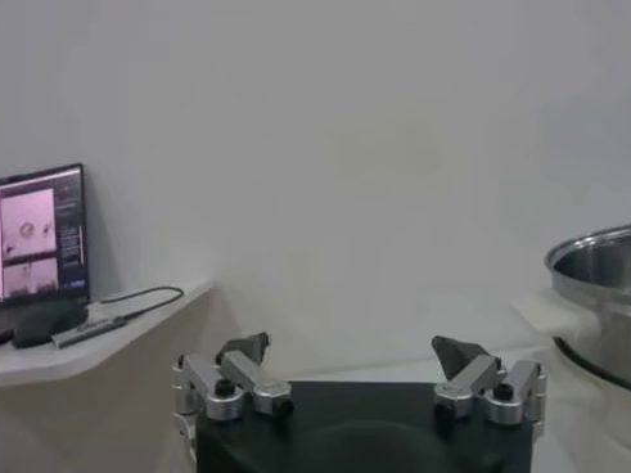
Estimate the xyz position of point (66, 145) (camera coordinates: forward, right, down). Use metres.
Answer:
(0.817, -0.469, -0.171)

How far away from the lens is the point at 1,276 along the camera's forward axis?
2.600ft

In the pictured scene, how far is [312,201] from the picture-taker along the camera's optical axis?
2.425 feet

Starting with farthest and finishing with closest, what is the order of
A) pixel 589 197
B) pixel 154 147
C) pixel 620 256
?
pixel 154 147, pixel 589 197, pixel 620 256

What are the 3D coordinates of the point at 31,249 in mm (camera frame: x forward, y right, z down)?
(790, -516, 24)

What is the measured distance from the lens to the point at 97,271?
83.1cm

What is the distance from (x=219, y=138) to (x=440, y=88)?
1.272 ft

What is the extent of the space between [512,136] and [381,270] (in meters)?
0.305

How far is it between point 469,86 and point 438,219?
21.8 centimetres

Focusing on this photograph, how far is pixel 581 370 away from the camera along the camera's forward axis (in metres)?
0.335

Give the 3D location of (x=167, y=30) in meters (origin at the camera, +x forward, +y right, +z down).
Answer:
(0.756, -0.259, -0.363)

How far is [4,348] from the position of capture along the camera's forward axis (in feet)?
1.803

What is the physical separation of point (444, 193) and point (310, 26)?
0.358m

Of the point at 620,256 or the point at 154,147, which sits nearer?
the point at 620,256

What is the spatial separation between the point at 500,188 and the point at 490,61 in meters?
0.202

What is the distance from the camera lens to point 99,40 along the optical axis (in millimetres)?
782

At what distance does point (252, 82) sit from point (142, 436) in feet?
2.365

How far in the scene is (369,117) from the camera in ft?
2.314

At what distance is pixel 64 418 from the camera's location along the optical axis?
2.937 feet

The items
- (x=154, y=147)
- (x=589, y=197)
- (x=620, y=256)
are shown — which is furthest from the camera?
(x=154, y=147)

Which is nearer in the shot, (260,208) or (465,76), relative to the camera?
(465,76)

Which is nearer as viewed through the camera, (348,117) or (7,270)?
(348,117)

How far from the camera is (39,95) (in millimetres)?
816
